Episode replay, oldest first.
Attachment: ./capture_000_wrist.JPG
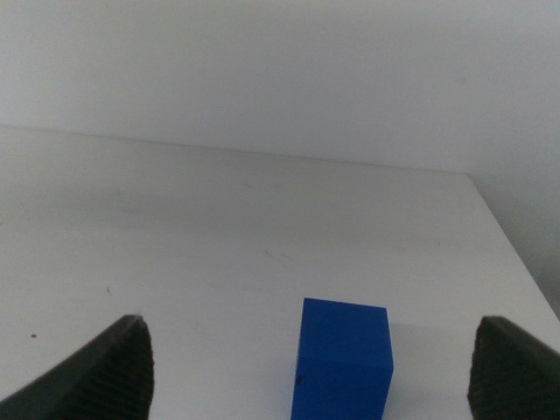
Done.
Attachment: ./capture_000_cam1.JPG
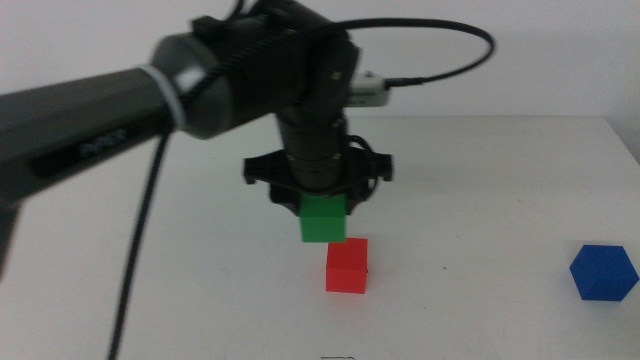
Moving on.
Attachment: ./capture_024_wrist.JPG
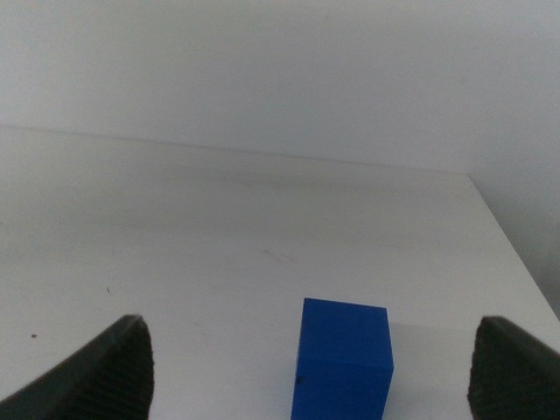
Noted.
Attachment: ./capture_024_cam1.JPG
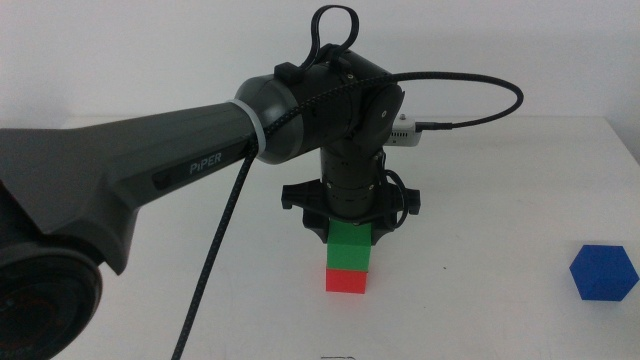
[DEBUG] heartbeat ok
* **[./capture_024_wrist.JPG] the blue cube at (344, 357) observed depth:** 265 mm
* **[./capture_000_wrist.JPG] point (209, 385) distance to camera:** 307 mm
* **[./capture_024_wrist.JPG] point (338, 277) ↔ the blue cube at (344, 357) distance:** 158 mm
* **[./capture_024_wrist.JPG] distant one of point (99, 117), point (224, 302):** point (99, 117)
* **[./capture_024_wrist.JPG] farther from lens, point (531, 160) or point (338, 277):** point (531, 160)
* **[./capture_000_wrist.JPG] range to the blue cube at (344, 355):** 267 mm
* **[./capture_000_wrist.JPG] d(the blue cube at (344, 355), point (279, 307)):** 117 mm
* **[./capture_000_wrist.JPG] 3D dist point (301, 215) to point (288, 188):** 62 mm
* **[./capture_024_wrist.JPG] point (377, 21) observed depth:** 578 mm
